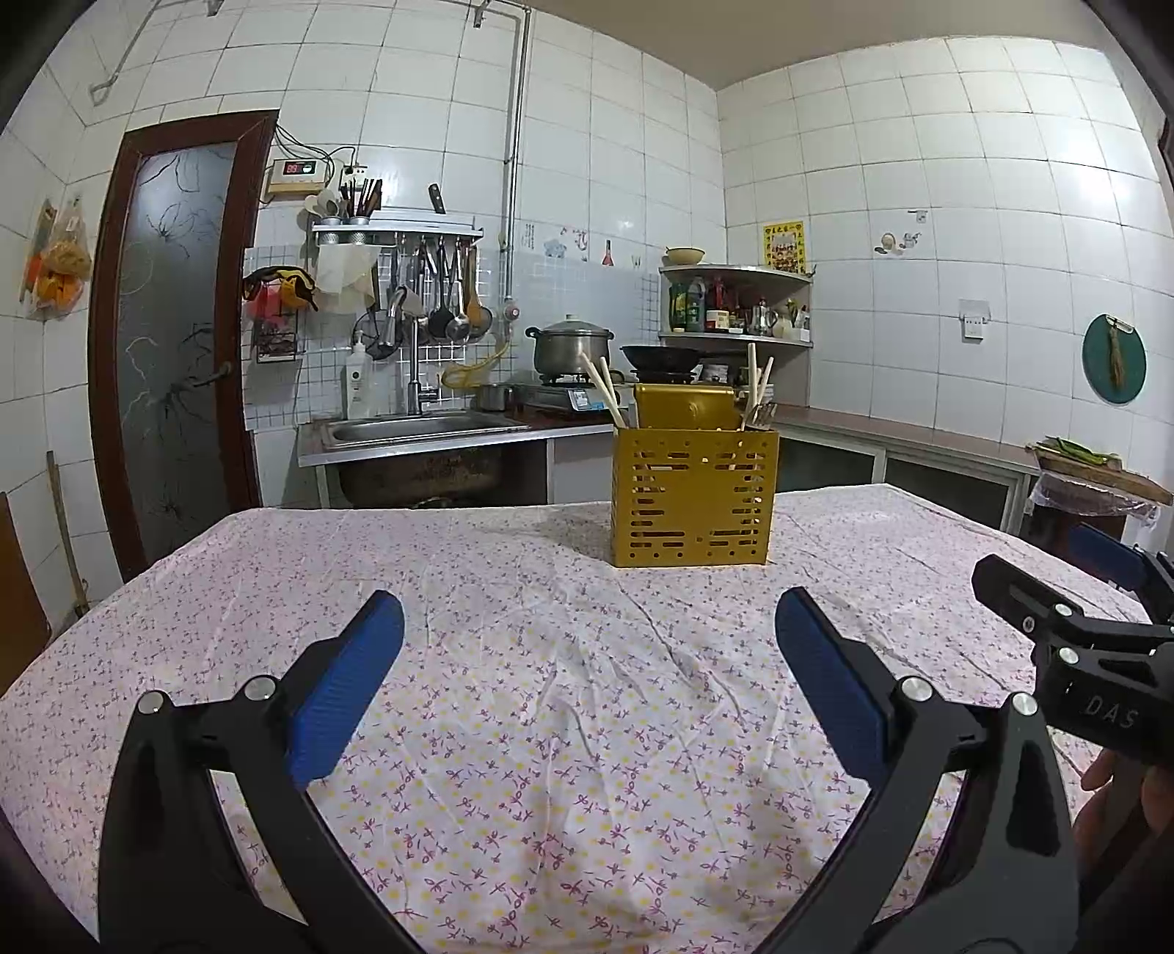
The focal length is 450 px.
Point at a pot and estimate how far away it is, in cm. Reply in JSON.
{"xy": [572, 343], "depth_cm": 136.5}
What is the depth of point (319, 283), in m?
1.054
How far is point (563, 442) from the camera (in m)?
1.239
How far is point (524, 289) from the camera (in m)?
1.638
